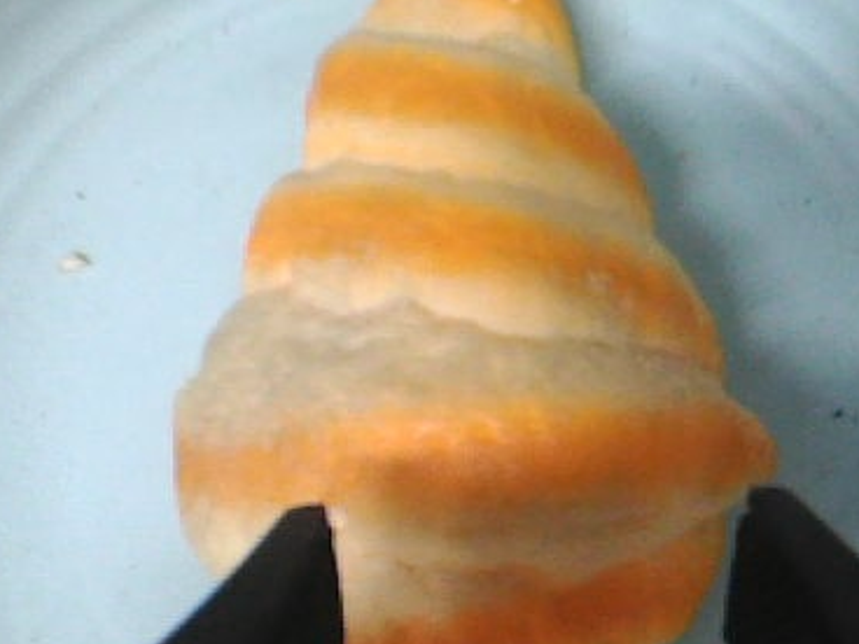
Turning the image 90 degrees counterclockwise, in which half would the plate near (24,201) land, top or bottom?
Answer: bottom
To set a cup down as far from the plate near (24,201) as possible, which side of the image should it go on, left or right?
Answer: right
